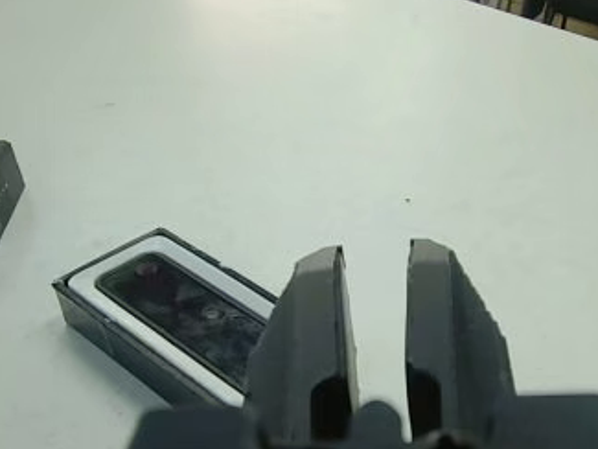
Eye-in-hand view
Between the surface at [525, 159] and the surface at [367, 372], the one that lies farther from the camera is the surface at [525, 159].
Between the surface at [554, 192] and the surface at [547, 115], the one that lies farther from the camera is the surface at [547, 115].
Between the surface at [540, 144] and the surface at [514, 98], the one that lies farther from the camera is the surface at [514, 98].
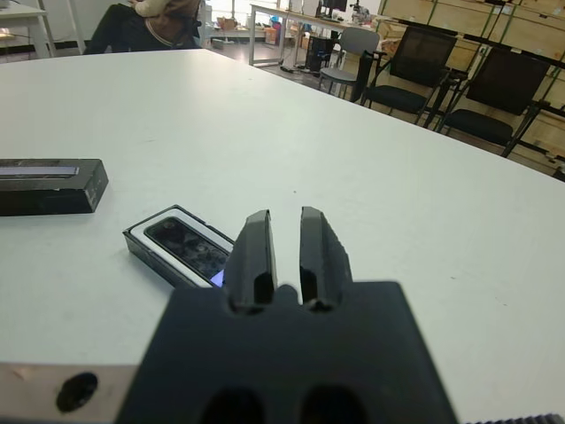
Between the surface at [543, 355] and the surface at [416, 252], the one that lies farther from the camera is the surface at [416, 252].
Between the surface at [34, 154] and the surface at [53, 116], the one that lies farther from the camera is the surface at [53, 116].
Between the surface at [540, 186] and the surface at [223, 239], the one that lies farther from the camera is the surface at [540, 186].
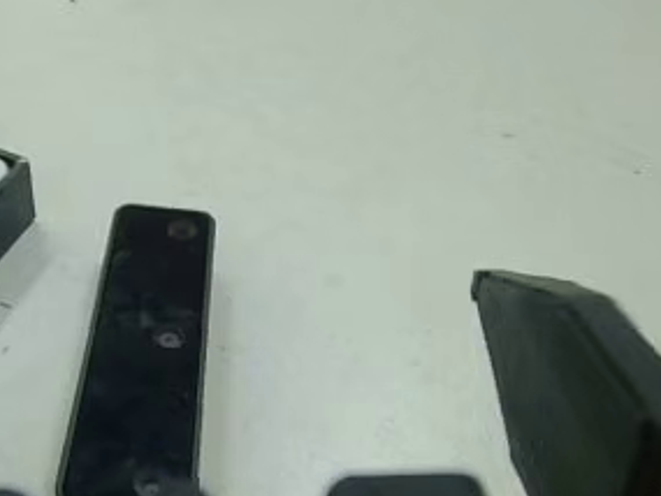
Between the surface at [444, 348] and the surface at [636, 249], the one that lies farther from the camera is the surface at [636, 249].
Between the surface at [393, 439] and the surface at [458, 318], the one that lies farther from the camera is the surface at [458, 318].
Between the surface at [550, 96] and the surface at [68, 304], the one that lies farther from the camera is the surface at [550, 96].
